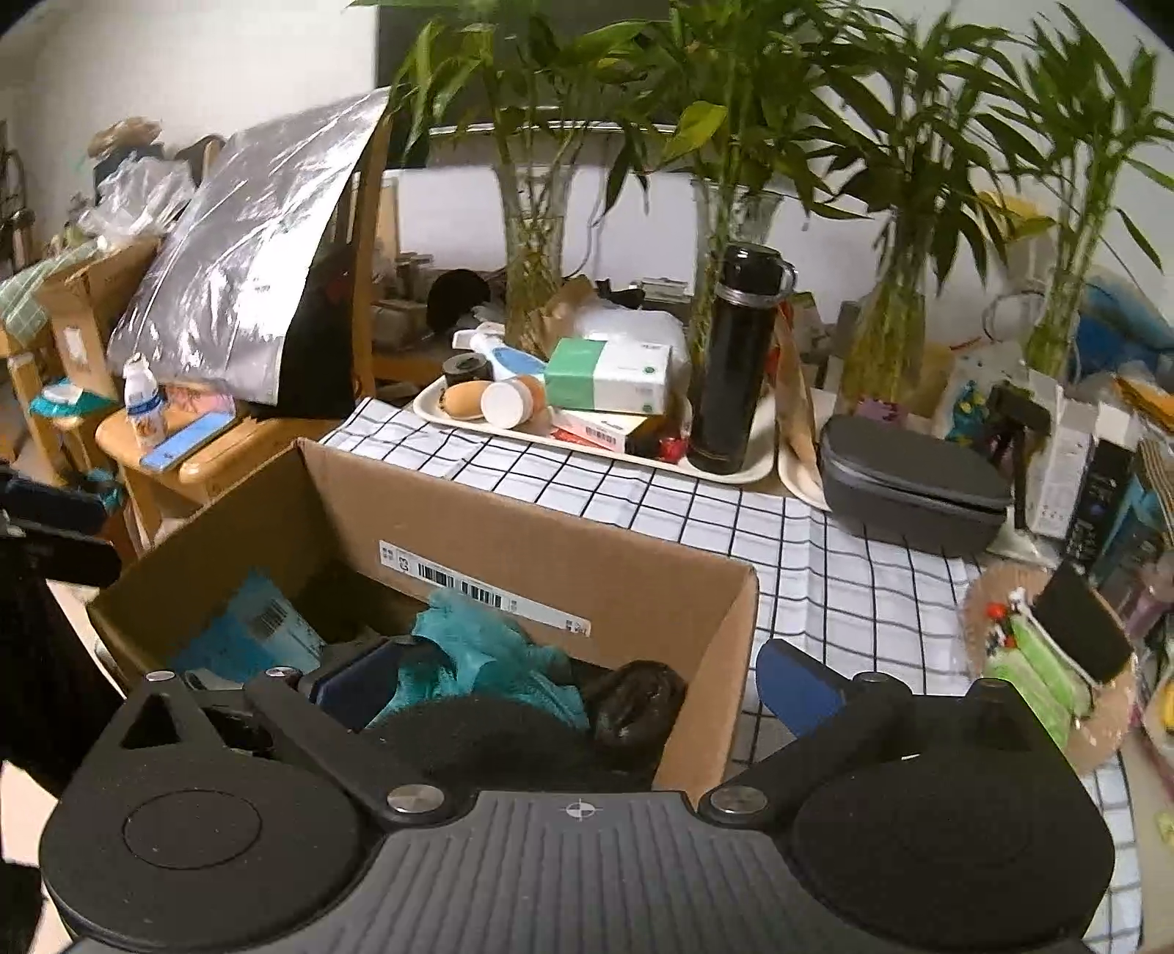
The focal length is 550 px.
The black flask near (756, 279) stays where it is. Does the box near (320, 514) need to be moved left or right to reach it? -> right
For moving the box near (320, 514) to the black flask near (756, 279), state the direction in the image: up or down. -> up
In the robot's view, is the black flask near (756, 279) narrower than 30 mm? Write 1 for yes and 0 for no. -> 0
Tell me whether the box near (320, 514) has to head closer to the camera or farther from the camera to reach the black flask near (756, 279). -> farther
